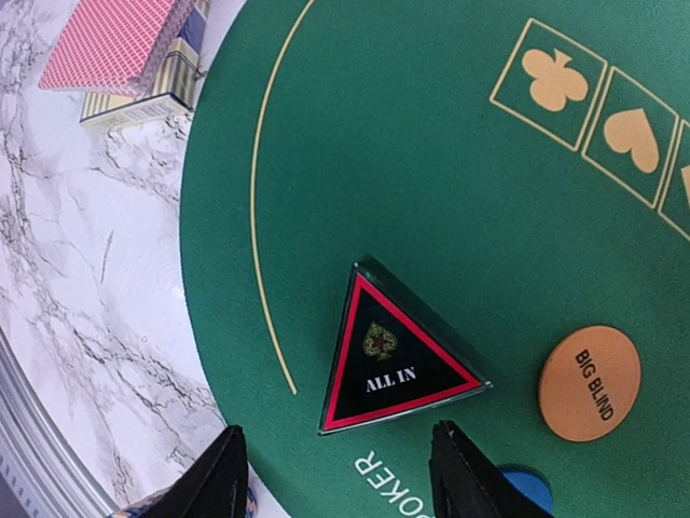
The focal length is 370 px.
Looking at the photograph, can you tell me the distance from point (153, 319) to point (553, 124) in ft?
0.66

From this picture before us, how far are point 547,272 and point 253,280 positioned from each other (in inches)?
4.64

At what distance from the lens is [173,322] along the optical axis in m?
0.16

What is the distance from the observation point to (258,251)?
0.15 m

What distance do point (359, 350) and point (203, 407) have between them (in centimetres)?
8.2

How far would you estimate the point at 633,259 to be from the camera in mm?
121

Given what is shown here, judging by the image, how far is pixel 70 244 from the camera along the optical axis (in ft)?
0.58

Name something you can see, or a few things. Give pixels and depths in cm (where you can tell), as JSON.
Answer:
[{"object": "blue button", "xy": [529, 488]}, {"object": "black-red triangle marker", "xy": [394, 362], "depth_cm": 12.7}, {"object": "green poker mat", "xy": [432, 161], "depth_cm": 14.0}, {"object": "striped card box", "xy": [140, 97], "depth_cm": 14.8}]

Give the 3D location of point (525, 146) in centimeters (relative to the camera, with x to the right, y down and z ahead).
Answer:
(7.6, -4.4, 13.3)

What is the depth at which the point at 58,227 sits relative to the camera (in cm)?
18.1

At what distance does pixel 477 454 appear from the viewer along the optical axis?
7.3 cm

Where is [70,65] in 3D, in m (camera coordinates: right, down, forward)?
(-0.141, -0.101, 0.144)

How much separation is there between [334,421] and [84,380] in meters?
0.15

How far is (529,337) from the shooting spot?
0.421ft

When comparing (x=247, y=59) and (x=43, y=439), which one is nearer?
(x=247, y=59)

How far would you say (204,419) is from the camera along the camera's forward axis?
15.4 cm
